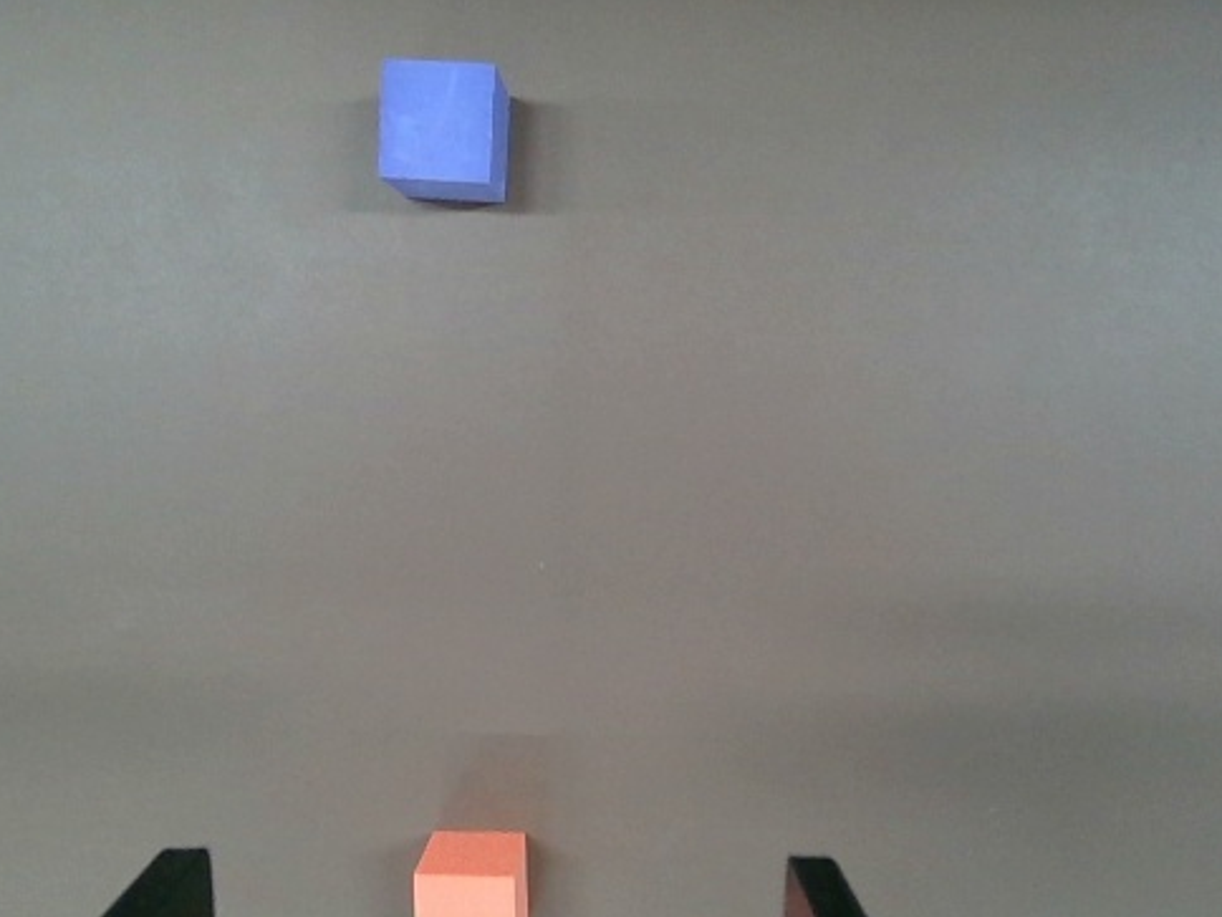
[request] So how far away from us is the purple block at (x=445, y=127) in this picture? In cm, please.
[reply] 51.0
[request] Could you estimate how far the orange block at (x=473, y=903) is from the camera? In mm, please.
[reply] 575
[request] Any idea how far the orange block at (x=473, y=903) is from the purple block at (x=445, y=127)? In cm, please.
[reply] 43.6
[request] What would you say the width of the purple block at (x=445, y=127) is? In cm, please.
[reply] 6.8
